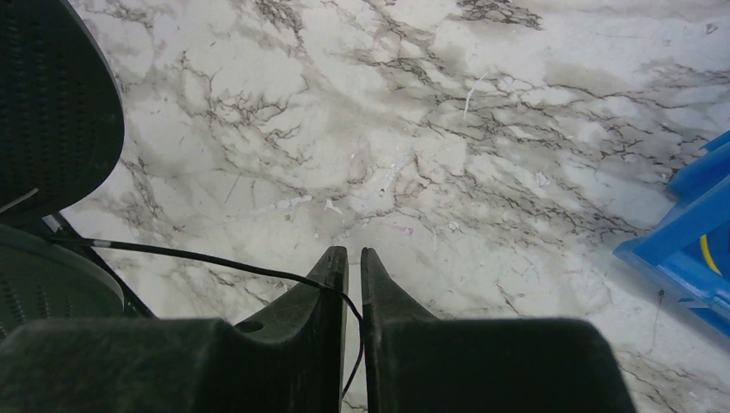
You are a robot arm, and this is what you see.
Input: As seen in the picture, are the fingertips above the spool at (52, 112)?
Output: No.
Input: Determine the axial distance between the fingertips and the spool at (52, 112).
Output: Estimated 0.010 meters.
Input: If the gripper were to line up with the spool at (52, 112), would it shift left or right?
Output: I'm going with left.
